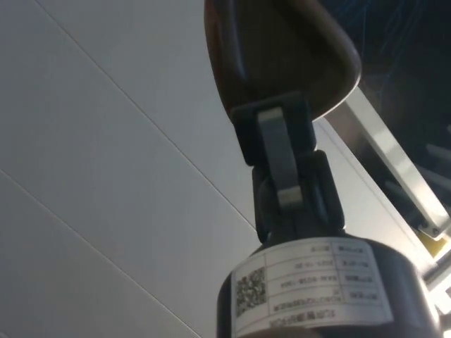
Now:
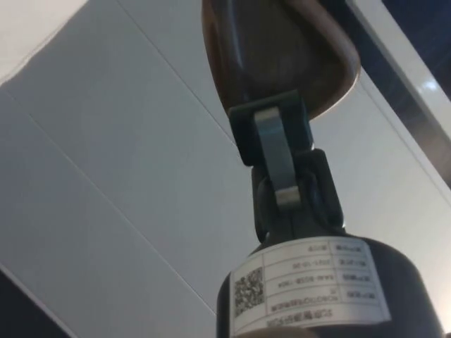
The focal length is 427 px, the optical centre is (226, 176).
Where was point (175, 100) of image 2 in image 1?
[90, 83]
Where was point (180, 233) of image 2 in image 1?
[106, 218]
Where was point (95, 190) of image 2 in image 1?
[10, 182]
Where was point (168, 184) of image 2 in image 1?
[89, 170]
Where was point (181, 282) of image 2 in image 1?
[112, 266]
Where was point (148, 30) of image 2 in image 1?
[53, 11]
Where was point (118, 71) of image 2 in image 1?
[25, 55]
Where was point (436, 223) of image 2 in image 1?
[344, 185]
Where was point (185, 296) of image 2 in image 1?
[118, 280]
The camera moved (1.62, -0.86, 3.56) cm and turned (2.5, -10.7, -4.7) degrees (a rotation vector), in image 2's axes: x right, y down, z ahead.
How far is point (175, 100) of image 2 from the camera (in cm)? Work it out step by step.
In image 1: (90, 83)
Lens distortion: small
Without the rotation = (90, 83) rotated by (-2.5, 10.7, 4.7) degrees = (181, 98)
Parallax in x = 181 - 175 = 6 px, too small to triangulate
Estimated depth ≈ 131.9 cm
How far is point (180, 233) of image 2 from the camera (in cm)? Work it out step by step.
In image 1: (106, 218)
Lens distortion: small
Without the rotation = (106, 218) rotated by (-2.5, 10.7, 4.7) degrees = (185, 229)
Parallax in x = 185 - 180 = 5 px, too small to triangulate
Estimated depth ≈ 142.7 cm
